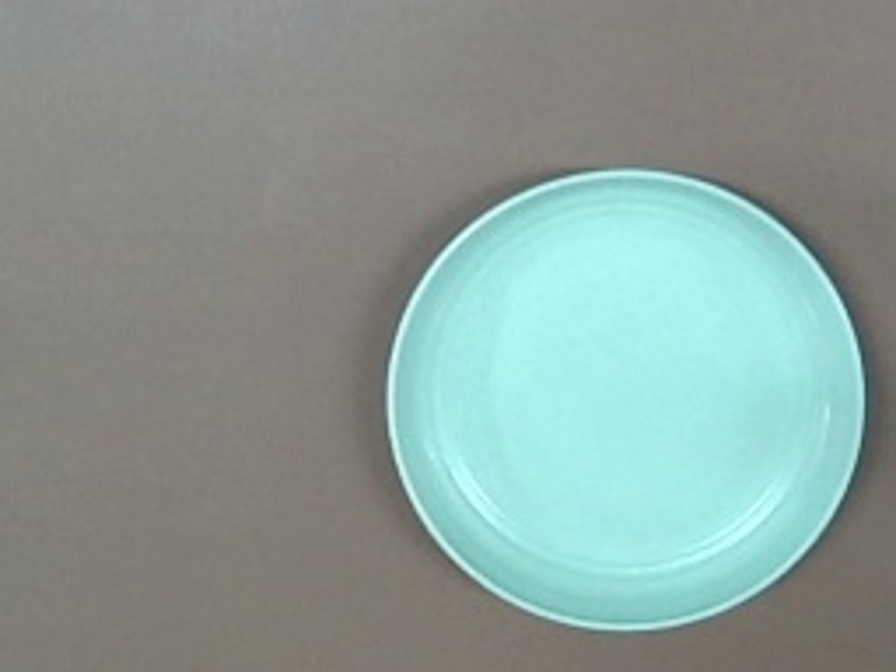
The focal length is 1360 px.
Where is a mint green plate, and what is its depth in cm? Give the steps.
Position in the image: (624, 376)
Edges: (390, 400), (862, 400)
Size in the image = 862 - 390 = 472 px
True size ≈ 19.8 cm
Distance = focal length × true size / size in the image = 1360 × 19.8 / 472 = 57.1 cm
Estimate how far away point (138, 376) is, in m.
0.59
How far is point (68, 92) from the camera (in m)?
0.57
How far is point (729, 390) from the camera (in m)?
0.59
